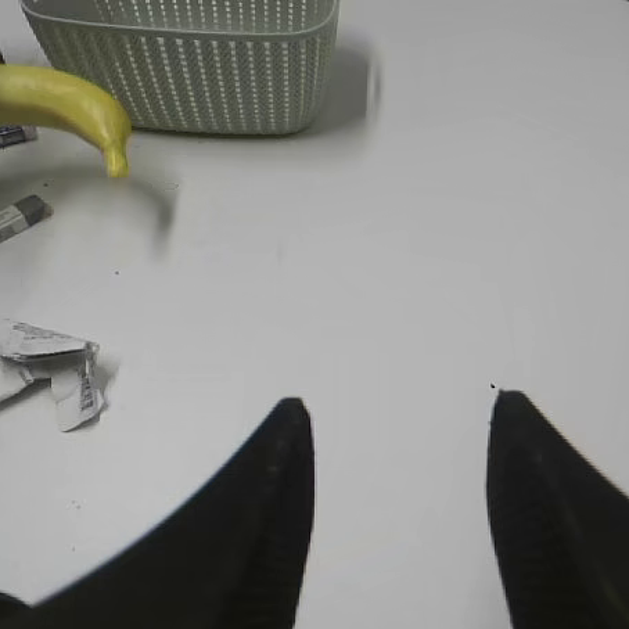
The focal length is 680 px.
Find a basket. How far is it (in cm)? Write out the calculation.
Pixel: (191, 65)
Endpoints: (56, 67), (329, 67)
Size in pixels = 329 − 56 = 273 px
Real size ≈ 18.3 cm
Distance = focal length × real size ÷ size in pixels = 680 × 18.3 ÷ 273 = 45.6 cm
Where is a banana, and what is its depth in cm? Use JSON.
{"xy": [3, 93], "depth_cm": 39.4}
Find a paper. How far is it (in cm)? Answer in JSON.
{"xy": [13, 356], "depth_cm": 36.3}
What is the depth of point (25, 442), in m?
0.355
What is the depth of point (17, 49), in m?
0.559
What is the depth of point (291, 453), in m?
0.096
